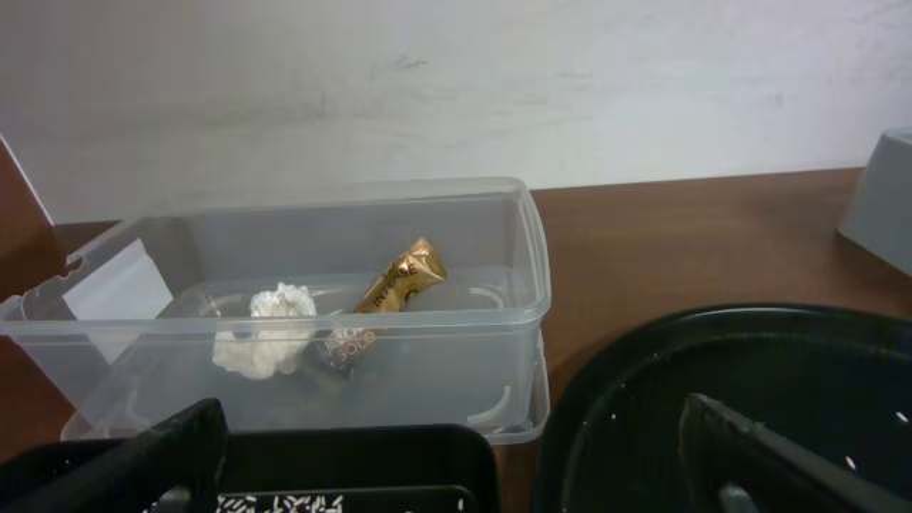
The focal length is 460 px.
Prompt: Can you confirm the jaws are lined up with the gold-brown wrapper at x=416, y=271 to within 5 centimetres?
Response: No

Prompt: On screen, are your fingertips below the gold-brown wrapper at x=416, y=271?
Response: Yes

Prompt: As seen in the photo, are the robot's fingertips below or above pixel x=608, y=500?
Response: Above

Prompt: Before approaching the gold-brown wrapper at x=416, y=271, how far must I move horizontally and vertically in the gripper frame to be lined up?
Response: Left: 3.4 centimetres / down: 11.2 centimetres

